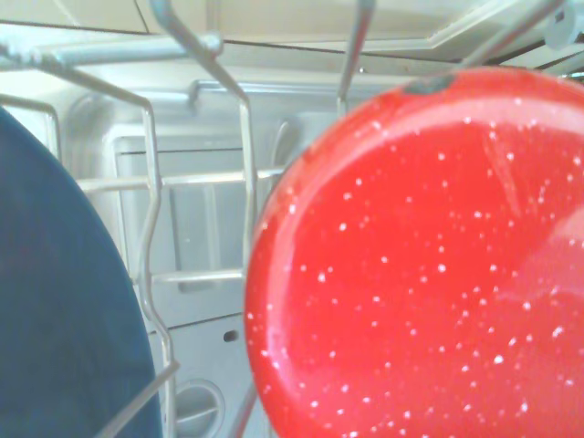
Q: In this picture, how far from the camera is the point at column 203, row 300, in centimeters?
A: The camera is 31.5 cm from the point at column 203, row 300.
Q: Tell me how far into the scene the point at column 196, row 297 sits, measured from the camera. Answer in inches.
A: The point at column 196, row 297 sits about 12.3 in away.
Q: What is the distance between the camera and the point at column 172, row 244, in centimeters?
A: I'd estimate 30.9 cm.
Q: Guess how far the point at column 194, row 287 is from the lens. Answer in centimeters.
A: The point at column 194, row 287 sits about 31.3 cm away.
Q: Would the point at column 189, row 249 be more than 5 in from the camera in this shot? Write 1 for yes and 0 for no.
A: 1
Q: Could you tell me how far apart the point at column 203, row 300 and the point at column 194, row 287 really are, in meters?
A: Roughly 0.009 m.
